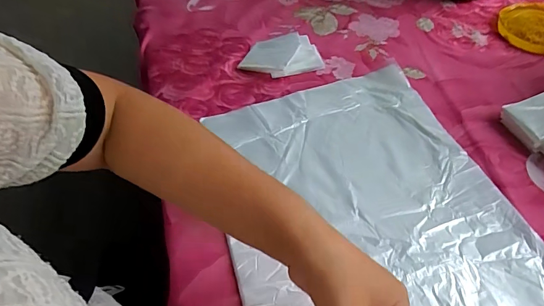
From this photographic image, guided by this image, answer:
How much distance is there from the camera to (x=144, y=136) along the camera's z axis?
342 millimetres

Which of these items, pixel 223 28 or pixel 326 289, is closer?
pixel 326 289

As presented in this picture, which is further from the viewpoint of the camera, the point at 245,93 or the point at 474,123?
the point at 245,93

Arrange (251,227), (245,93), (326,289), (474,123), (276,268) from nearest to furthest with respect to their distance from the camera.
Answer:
1. (326,289)
2. (251,227)
3. (276,268)
4. (474,123)
5. (245,93)

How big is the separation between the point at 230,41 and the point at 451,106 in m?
0.378

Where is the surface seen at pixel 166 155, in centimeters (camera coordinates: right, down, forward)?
(-8.8, 0.2, 33.6)

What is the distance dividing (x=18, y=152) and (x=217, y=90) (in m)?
0.351

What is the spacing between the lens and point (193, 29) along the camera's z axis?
71.7 centimetres

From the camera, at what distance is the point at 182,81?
62.6 cm

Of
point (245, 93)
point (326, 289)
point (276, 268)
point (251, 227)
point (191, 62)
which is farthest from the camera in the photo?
point (191, 62)

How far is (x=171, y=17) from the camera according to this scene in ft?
2.379

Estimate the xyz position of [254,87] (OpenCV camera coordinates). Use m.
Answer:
(-0.026, -0.100, 0.600)

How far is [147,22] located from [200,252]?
0.513m

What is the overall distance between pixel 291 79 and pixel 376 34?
7.08 inches

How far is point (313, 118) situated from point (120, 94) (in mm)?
268

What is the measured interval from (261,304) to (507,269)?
244mm

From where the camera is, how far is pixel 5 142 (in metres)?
0.262

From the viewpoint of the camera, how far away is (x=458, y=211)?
0.410 m

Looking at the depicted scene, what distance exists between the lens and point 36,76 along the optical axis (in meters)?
0.277

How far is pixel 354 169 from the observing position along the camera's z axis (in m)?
0.468

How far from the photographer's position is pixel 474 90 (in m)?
0.535

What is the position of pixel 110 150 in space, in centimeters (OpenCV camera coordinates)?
(-14.0, -0.2, 35.2)
